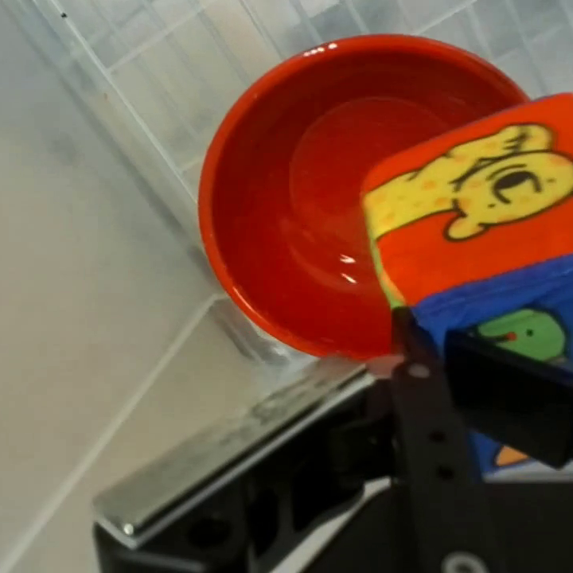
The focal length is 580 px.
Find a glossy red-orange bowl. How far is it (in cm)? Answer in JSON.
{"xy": [371, 92], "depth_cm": 27.2}
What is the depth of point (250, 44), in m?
0.278
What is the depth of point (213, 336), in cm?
34.7
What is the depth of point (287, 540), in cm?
11.6
